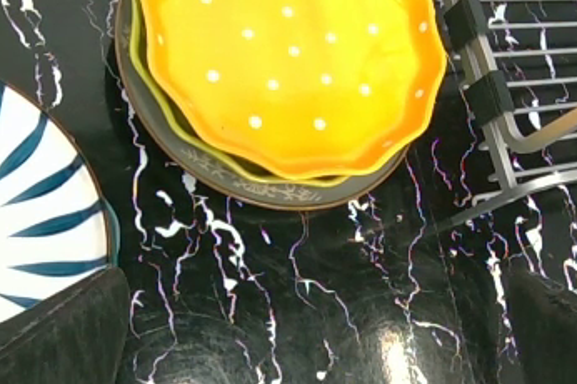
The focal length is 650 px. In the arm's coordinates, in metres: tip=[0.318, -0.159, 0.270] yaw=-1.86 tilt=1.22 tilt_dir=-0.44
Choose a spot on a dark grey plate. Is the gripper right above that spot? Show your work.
Dark grey plate: pixel (274, 196)
Where the gripper would land: (148, 365)
Error right in the picture ≈ 0.060 m
Error up in the picture ≈ 0.102 m
Picture right, in the arm's axes = (cos(yaw), sin(yaw)) = (cos(-1.86), sin(-1.86)) = (-0.285, -0.958)
Picture up, in the arm's axes = (-sin(yaw), cos(yaw)) = (0.958, -0.285)
Move = error right × picture right + error up × picture up = 0.060 × (-0.285, -0.958) + 0.102 × (0.958, -0.285) = (0.081, -0.087) m
Target = tip + move = (0.318, -0.159) + (0.081, -0.087) = (0.399, -0.246) m
Distance to move = √(0.081² + (-0.087)²) = 0.119 m
Lined up (within 0.02 m)? 0.119 ≥ 0.02, so no
